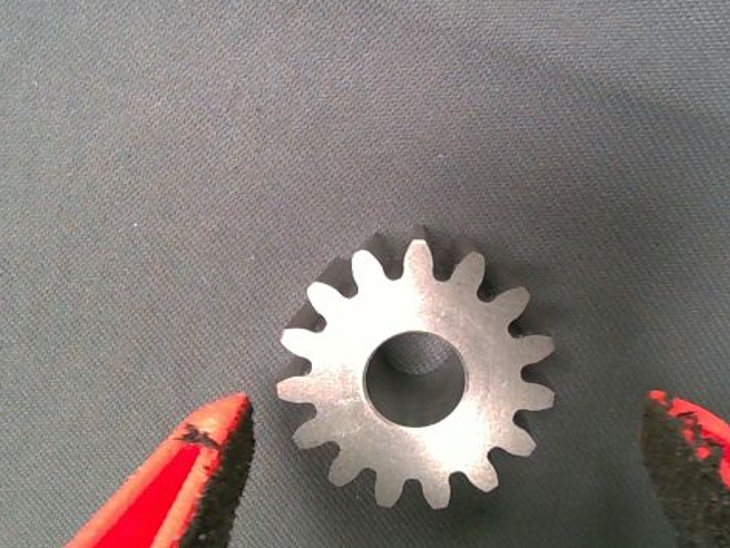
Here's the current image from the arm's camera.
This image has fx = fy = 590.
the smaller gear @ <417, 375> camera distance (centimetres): 11.6
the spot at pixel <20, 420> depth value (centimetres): 12.7
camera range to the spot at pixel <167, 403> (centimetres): 12.5
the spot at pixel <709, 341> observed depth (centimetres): 11.3
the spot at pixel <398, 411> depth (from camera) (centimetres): 10.4
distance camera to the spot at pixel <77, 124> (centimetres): 11.8
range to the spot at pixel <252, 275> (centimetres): 11.9
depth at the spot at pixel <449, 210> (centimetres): 11.4
